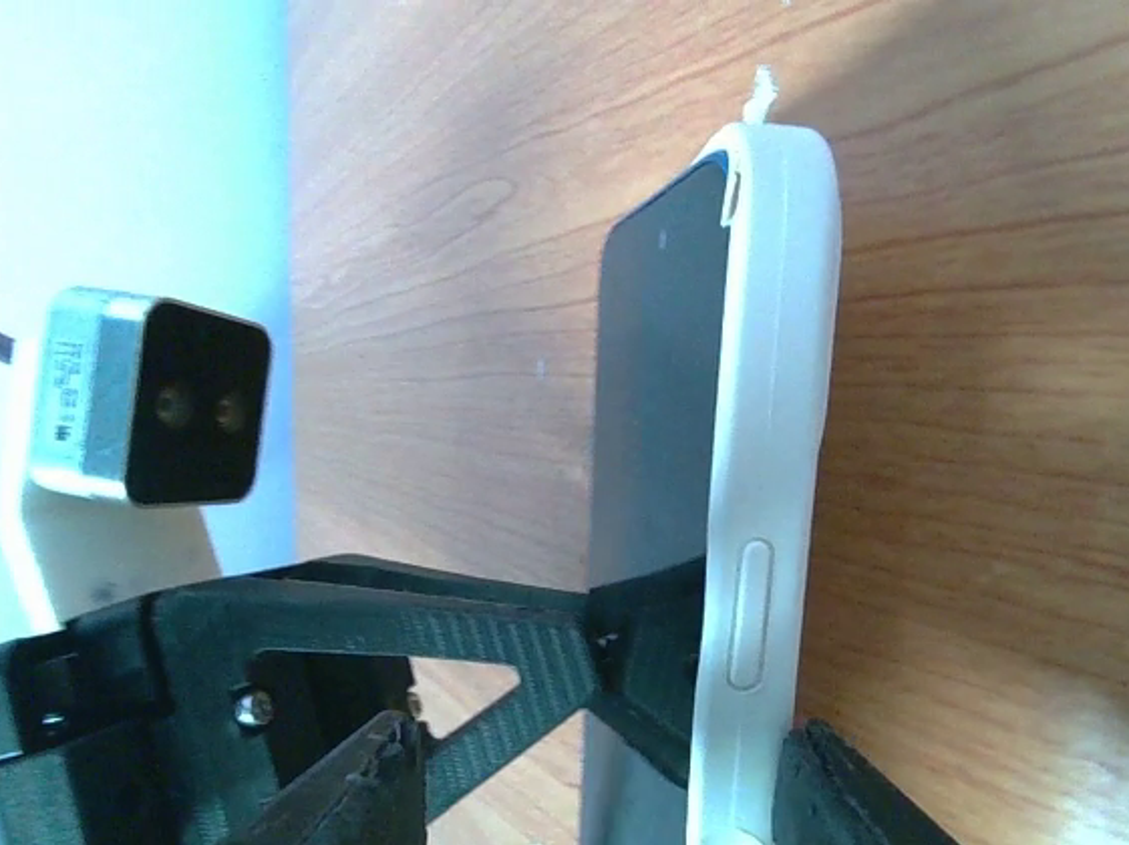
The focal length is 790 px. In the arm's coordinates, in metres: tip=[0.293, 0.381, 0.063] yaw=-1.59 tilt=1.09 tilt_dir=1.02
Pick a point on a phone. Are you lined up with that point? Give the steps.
Phone: pixel (721, 272)
Where the gripper would land, going straight down: (892, 684)
Offset right in the image ≈ 0.010 m (as if seen from straight overhead; perspective puts the point's pixel left of the landing spot)
Offset up in the image ≈ 0.057 m
Image right, in the arm's axes = (cos(yaw), sin(yaw)) = (cos(-1.59), sin(-1.59)) = (-0.019, -1.000)
Image up, in the arm's axes = (-sin(yaw), cos(yaw)) = (1.000, -0.019)
Move = offset right × image right + offset up × image up = 0.010 × (-0.019, -1.000) + 0.057 × (1.000, -0.019) = (0.057, -0.011) m
New position = tip + move = (0.293, 0.381) + (0.057, -0.011) = (0.350, 0.370) m
Length of the move = √(0.057² + (-0.011)²) = 0.058 m
Lined up (within 0.02 m)? 0.058 ≥ 0.02, so no
